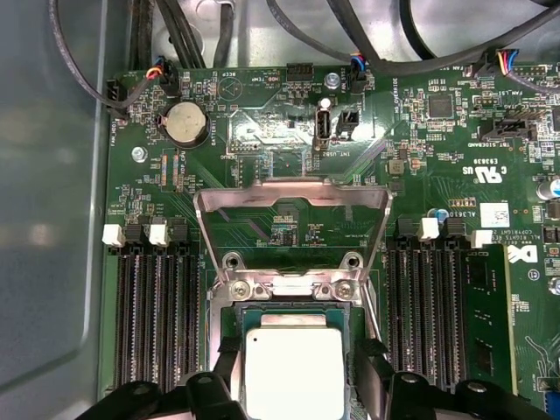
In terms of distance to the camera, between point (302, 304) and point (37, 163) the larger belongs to point (302, 304).
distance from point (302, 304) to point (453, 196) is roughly 8.7 centimeters
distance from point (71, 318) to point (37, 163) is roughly 6.6 centimeters
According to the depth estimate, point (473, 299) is 14.5 centimeters from the camera.
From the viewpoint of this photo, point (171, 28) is 18.6 centimeters away.
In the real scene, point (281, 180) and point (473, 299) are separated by 9.8 centimeters, point to point.
